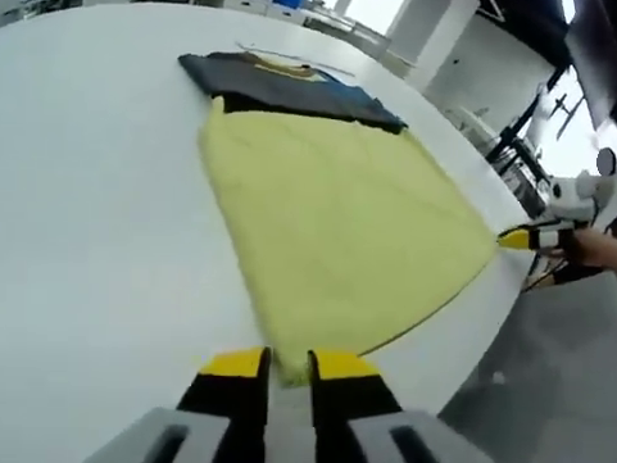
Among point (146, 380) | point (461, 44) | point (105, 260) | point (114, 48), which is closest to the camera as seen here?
point (146, 380)

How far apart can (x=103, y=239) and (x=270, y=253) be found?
0.100 metres

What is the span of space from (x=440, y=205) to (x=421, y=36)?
14.850 ft

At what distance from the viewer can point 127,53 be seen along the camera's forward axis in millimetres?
260

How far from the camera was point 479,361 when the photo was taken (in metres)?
0.184

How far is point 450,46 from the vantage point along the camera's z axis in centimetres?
332.2

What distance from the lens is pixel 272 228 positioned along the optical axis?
173 mm

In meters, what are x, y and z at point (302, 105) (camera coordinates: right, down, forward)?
(-0.005, -0.150, 0.300)

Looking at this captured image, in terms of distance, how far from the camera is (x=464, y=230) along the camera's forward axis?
30.3 cm

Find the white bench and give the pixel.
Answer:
(42, 191)

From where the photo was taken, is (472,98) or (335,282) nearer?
(335,282)

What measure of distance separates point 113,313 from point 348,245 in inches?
6.11

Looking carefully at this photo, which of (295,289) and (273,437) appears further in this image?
(295,289)

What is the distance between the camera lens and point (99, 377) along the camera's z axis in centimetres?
7.9

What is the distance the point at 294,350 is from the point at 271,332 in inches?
0.61

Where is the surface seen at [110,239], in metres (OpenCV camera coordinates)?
(-0.108, 0.004, 0.120)

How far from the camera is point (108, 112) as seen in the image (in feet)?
0.578

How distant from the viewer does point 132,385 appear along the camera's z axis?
86 millimetres
